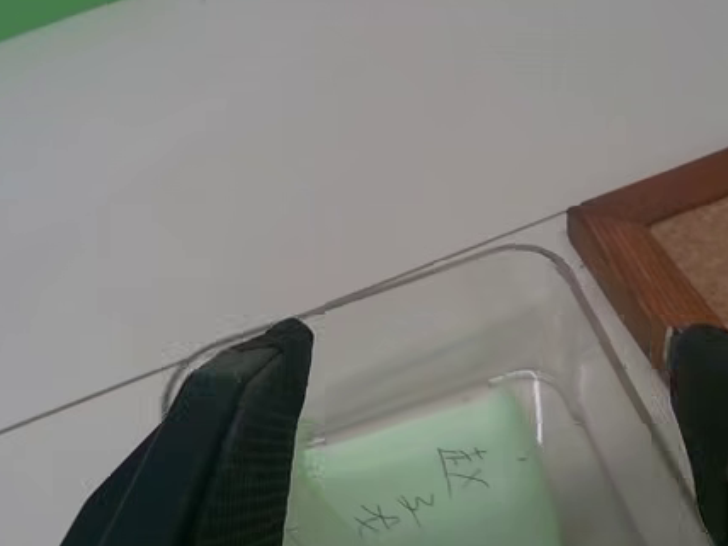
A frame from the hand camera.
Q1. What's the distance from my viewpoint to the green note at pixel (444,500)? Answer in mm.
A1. 154 millimetres

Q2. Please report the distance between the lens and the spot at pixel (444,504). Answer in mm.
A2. 154 millimetres

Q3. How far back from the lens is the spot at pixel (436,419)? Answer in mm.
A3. 164 millimetres

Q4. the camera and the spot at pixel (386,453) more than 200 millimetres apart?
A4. No

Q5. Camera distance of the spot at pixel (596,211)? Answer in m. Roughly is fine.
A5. 0.21 metres

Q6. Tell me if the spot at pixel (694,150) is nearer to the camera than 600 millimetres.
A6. Yes

